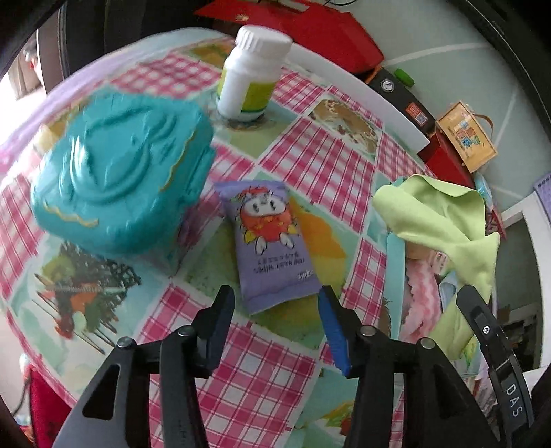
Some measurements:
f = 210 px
> Is the purple wipes pack skinnier than 0.02 m?
A) No
B) Yes
A) No
> Can you tell me if the teal box @ <115, 187> is right or left of the purple wipes pack in this shot?
A) right
B) left
B) left
> The white bottle is the destination. Which way should the teal box @ <115, 187> be pushed: left or right?
A) left
B) right
B) right
> is the purple wipes pack farther from the camera than the teal box @ <115, 187> or closer? select one please
A) closer
B) farther
B) farther
> To get the teal box @ <115, 187> onto the purple wipes pack, is the required image direction down or up?
A) down
B) up
A) down
> In image coordinates, must the teal box @ <115, 187> move up or down to reach the white bottle?
A) down
B) up
B) up
> Suppose the teal box @ <115, 187> doesn't move. Would the white bottle have to travel farther from the camera or closer to the camera to reach it?
A) closer
B) farther
A) closer
